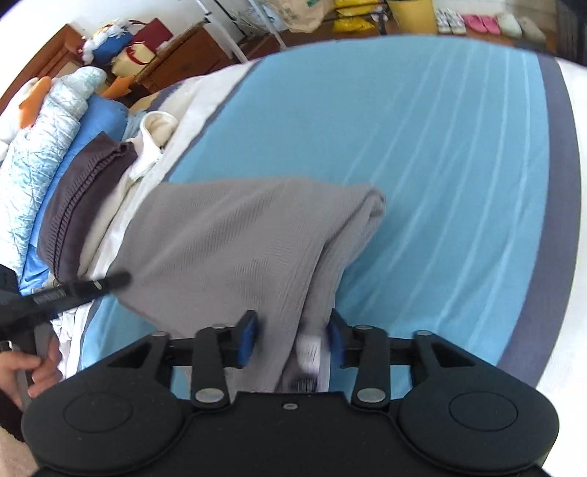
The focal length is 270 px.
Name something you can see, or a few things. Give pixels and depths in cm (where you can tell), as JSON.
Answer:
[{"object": "dark brown knit", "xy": [84, 205], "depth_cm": 43.0}, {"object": "white garment", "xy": [154, 143], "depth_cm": 47.2}, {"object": "light blue quilt", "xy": [40, 157]}, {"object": "white label", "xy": [310, 354]}]

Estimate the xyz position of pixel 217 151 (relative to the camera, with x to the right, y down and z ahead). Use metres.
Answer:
(-0.105, -0.149, 0.372)

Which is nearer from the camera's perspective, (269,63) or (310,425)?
(310,425)

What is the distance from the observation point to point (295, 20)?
102.8cm

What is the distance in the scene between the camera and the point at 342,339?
96 mm

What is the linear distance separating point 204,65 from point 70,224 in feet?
3.343

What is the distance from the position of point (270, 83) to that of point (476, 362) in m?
0.464

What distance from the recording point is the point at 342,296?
0.192 meters

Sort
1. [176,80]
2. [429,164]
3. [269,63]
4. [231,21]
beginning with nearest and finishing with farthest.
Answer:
[429,164], [269,63], [176,80], [231,21]

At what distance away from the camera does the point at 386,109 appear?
24.4 centimetres

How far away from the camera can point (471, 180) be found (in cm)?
17.4

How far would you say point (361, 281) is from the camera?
0.190 meters

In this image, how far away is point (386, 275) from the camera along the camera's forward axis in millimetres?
183

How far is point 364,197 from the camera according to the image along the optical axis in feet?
0.496

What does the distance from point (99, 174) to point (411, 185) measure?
54.7 centimetres

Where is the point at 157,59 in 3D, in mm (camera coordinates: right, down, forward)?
(-588, -864, 887)

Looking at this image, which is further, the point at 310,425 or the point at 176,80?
the point at 176,80

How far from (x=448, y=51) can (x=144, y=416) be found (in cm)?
42.1
